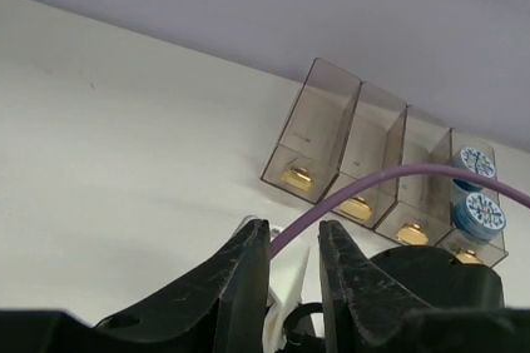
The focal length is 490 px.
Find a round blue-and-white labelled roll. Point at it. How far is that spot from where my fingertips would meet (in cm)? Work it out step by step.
Where the fingertips would meet: at (292, 228), depth ≈ 14.9 cm
Round blue-and-white labelled roll: at (479, 217), depth ≈ 61.7 cm
Forward = object depth - fingertip depth = 61.7 - 14.9 = 46.8 cm
Right of the fingertips ≈ 21.7 cm
Down from the fingertips ≈ 3.7 cm
Total distance = √(forward² + right² + down²) = √(46.8² + 21.7² + 3.7²) = 51.7 cm
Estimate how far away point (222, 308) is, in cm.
8.3
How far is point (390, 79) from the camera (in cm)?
80.5
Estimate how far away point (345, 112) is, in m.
0.761
